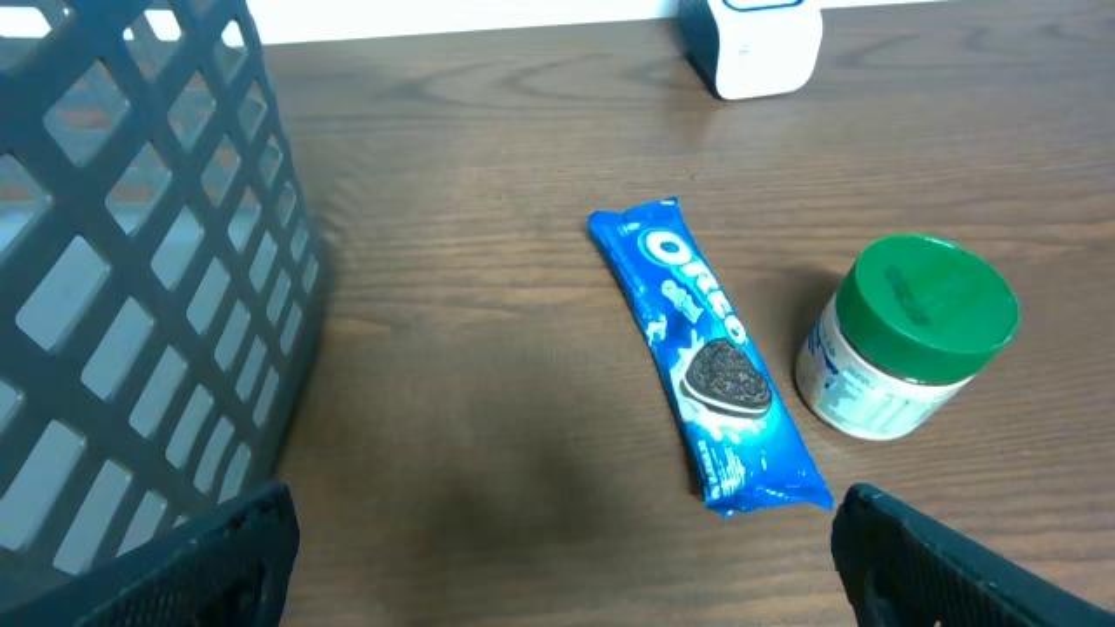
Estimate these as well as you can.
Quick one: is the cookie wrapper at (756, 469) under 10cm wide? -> yes
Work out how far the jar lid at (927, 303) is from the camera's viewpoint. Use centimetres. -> The estimated depth of the jar lid at (927, 303) from the camera is 23.3cm.
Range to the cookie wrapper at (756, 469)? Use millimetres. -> Relative to the camera, the cookie wrapper at (756, 469) sits at a depth of 252mm.
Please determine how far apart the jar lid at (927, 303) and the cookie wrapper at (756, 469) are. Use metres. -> In the real scene, the jar lid at (927, 303) and the cookie wrapper at (756, 469) are separated by 0.100m, point to point.
